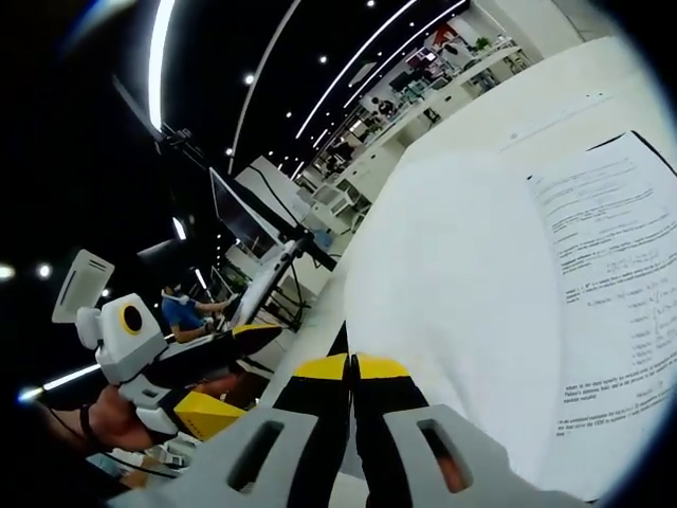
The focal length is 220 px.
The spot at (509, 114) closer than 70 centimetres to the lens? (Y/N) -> Y
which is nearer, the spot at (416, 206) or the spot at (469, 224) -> the spot at (469, 224)
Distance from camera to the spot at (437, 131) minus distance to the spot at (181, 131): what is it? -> ~24.4 centimetres
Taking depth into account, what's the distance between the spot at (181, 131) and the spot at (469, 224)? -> ~78.9 centimetres
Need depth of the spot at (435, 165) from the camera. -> ~49.6 centimetres
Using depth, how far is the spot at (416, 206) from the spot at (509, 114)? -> ~33.3 centimetres
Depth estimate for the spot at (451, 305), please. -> ~19.4 centimetres
